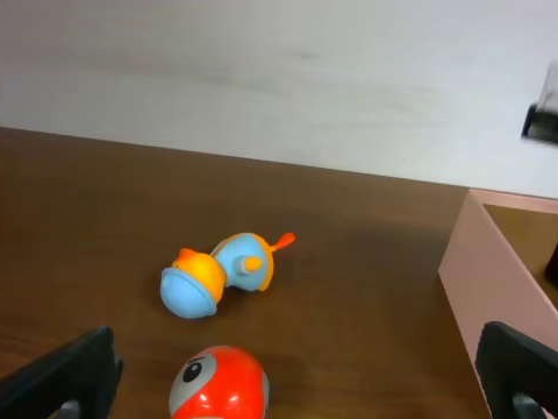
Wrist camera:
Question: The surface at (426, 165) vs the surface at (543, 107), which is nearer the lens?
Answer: the surface at (543, 107)

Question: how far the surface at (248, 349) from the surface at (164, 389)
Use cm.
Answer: 6.7 cm

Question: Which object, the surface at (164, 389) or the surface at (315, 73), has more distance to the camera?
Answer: the surface at (315, 73)

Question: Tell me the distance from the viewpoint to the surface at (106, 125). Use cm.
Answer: 64.3 cm

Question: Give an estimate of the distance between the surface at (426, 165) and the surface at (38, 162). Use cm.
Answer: 58.9 cm

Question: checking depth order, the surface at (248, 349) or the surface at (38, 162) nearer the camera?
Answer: the surface at (248, 349)

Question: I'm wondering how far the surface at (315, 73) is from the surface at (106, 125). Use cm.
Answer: 35.6 cm

